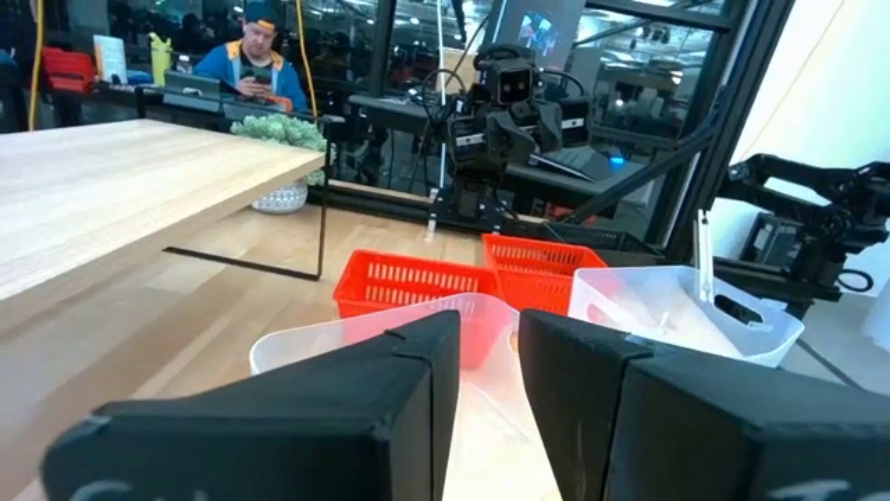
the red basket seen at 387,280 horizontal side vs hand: Left
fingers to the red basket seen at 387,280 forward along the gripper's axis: 32.9 cm
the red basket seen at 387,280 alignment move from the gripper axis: 7.5 cm left; 12.7 cm down
